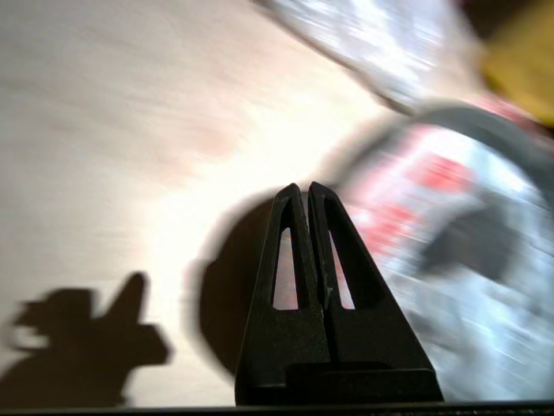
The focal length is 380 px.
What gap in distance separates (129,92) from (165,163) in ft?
0.338

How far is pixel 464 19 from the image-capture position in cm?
70.3

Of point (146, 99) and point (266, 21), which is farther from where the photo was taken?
point (266, 21)

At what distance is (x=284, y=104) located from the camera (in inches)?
21.82

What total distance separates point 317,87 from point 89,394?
503 mm

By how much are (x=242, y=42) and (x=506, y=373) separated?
1.662 ft

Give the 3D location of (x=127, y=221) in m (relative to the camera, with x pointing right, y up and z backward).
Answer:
(-0.181, -0.016, -0.450)

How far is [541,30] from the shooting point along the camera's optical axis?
1.964ft

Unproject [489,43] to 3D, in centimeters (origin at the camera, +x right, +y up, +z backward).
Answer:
(37.3, 29.0, -66.5)

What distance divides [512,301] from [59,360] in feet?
1.471

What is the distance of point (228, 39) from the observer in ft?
1.781

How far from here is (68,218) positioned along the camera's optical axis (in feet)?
1.404

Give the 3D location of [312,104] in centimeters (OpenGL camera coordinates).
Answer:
(5.3, 15.5, -57.0)

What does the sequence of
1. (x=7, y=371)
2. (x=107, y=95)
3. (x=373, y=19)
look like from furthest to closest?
(x=373, y=19), (x=107, y=95), (x=7, y=371)

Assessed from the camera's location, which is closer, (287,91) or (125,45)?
(125,45)

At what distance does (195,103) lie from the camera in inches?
20.03

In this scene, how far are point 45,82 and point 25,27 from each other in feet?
0.241

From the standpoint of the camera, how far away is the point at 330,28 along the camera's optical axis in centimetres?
56.7

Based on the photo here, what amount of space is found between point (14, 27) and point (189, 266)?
0.357 m

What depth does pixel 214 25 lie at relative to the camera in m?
0.540

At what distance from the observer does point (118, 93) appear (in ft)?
1.560

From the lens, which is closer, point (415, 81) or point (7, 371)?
point (7, 371)

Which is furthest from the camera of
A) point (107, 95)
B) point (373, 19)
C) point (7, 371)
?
point (373, 19)
